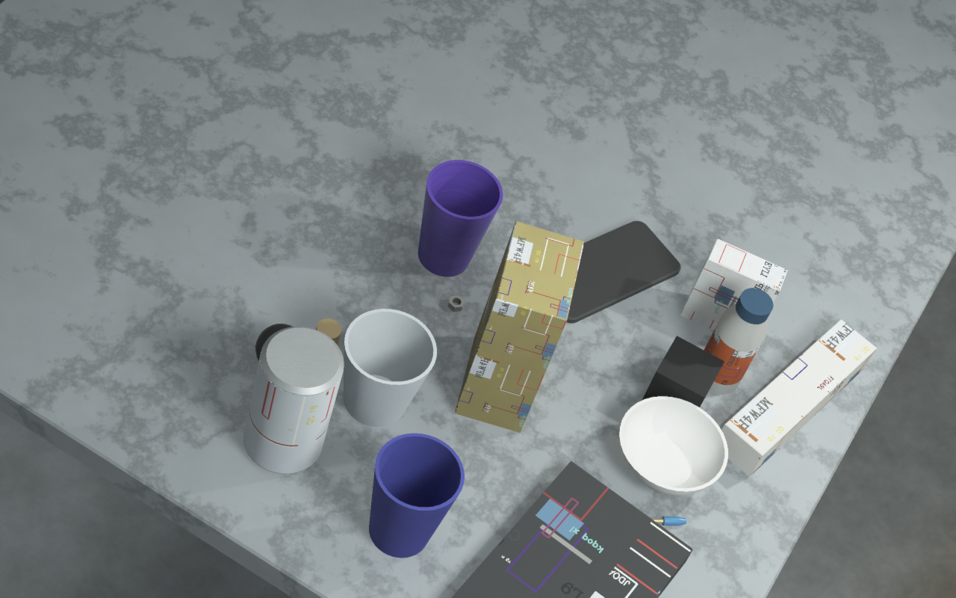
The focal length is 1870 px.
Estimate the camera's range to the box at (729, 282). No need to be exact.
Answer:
approximately 1.7 m
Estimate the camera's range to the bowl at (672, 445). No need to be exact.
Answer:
approximately 1.6 m
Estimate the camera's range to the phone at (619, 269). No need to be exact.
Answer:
approximately 1.7 m
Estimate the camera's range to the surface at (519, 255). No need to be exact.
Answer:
approximately 1.5 m
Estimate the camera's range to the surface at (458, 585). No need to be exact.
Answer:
approximately 1.5 m
